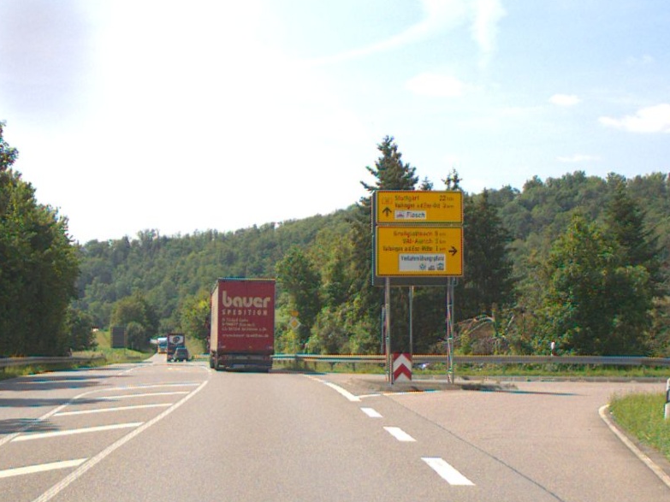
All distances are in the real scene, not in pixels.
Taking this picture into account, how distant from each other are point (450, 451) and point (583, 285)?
49683mm

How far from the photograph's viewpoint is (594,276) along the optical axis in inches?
2574

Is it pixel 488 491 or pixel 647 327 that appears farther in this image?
pixel 647 327

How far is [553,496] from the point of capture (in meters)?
12.9

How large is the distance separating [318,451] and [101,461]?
3200 mm

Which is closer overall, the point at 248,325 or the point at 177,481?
the point at 177,481

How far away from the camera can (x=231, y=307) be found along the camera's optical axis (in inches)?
2368

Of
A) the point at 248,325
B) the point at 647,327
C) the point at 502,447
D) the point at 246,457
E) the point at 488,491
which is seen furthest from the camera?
the point at 647,327

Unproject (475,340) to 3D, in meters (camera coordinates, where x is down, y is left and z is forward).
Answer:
(4.19, -6.83, 67.67)

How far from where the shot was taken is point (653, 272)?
79.3 meters

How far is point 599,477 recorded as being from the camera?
1486 cm

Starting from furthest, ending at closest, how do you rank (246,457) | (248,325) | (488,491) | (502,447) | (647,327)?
(647,327)
(248,325)
(502,447)
(246,457)
(488,491)

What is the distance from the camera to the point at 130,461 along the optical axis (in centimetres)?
1565

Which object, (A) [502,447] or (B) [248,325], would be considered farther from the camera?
(B) [248,325]

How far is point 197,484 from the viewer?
13.3 metres

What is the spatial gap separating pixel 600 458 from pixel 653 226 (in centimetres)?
6302

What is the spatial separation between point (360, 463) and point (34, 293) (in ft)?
205

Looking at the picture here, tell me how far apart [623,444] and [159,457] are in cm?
732

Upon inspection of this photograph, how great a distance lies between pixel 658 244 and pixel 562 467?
6309 centimetres

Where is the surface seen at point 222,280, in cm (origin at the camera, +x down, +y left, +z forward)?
(119, 486, 5989)

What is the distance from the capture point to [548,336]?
6864cm

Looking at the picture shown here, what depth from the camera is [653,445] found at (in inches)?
786

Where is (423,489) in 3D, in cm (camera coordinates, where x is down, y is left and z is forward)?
(218, -85, 1318)
